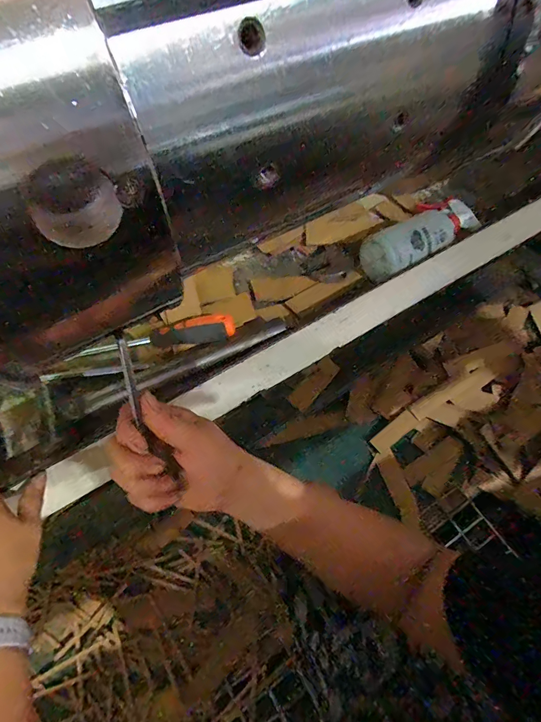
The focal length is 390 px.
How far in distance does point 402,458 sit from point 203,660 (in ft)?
1.774

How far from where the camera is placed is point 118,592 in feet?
2.406

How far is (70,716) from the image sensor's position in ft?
2.109

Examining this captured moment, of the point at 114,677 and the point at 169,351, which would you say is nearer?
the point at 169,351

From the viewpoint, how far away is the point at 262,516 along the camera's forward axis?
0.343 m

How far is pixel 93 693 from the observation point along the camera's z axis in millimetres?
659

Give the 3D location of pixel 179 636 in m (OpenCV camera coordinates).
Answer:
(-0.165, 0.499, 0.706)

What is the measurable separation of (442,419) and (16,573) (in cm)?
83.2

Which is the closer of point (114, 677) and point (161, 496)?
point (161, 496)

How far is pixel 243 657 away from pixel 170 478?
57.8 cm

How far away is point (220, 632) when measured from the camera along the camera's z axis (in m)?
0.707

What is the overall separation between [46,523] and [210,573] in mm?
337

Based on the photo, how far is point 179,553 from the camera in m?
0.765

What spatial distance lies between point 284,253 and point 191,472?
41.2cm

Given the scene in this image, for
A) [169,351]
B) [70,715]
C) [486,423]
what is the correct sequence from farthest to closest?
[486,423], [70,715], [169,351]

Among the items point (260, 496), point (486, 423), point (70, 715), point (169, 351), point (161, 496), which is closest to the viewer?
point (161, 496)

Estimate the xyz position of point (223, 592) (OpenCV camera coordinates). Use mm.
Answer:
(-89, 437, 736)

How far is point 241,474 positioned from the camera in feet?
1.069

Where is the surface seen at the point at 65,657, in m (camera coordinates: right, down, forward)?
(-0.359, 0.518, 0.681)

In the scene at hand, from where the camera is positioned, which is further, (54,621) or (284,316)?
(54,621)

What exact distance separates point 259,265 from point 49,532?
0.649m

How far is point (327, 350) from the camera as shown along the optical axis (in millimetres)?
599

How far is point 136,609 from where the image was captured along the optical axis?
72.3 cm
